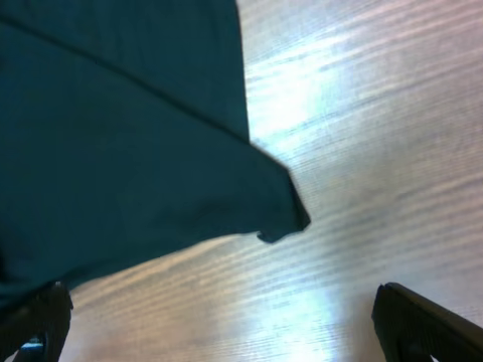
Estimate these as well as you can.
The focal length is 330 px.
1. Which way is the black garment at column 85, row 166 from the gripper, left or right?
left
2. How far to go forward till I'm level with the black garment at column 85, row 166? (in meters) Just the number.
0.29
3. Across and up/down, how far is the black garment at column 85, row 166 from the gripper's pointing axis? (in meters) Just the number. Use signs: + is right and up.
[-0.17, -0.08]
